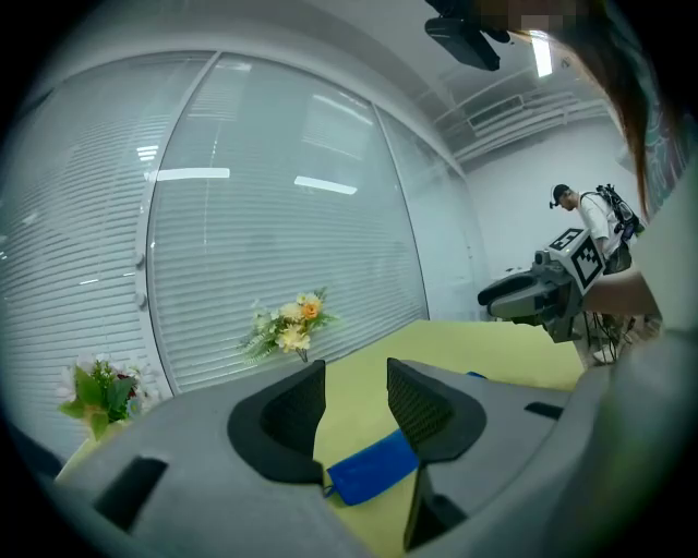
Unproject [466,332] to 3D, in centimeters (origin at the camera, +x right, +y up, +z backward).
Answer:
(39.0, -18.3, -48.9)

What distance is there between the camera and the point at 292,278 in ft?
1.554

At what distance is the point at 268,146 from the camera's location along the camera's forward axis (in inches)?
17.52

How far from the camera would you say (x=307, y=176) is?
1.731 feet

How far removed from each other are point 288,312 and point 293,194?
0.381 m

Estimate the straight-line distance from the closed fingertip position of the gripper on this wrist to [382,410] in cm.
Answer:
23.6

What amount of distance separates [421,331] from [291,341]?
48.3 centimetres

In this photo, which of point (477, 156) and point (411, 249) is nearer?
point (411, 249)

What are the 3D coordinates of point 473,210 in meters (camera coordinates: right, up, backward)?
(1.849, 1.061, -2.084)

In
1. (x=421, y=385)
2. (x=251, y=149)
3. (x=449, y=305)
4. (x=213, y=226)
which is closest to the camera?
(x=421, y=385)

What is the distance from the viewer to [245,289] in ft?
1.278

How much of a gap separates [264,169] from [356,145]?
521 millimetres

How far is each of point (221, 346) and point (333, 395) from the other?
0.978 feet

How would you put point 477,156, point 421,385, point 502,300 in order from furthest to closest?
point 477,156
point 502,300
point 421,385

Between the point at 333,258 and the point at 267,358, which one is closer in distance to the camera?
the point at 267,358

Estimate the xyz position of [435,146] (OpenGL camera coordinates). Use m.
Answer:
(0.975, 1.579, -1.507)

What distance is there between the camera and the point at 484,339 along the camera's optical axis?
0.408 metres

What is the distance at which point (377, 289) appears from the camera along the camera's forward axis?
2.207 ft

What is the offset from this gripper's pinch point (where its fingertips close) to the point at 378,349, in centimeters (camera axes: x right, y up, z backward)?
(7.9, -17.9, -41.4)

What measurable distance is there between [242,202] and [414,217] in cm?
86.0

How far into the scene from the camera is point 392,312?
2.321 ft

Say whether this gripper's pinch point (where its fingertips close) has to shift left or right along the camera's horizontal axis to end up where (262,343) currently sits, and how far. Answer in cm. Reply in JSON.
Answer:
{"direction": "left", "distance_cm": 21.8}

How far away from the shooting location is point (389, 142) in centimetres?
90.2

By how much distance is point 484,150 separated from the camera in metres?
1.743

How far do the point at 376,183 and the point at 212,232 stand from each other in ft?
2.386

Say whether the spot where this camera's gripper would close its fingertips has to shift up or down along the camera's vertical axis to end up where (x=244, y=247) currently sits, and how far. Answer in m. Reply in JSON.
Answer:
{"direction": "up", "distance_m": 0.141}

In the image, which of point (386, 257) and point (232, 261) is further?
point (386, 257)
